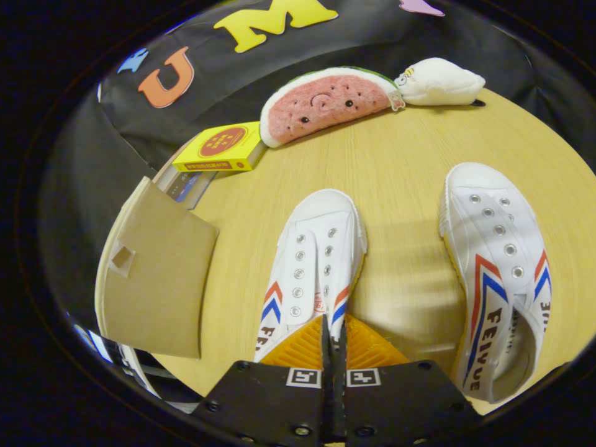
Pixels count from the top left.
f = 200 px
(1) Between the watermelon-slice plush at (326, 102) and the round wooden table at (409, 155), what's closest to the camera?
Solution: the round wooden table
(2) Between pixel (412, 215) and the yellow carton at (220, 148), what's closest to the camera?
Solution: pixel (412, 215)
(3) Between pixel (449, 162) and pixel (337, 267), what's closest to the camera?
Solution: pixel (337, 267)
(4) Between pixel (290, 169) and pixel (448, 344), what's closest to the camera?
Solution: pixel (448, 344)
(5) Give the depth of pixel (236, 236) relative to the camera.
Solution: approximately 12.1 in
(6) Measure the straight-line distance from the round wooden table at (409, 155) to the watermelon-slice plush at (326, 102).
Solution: approximately 7.6 in
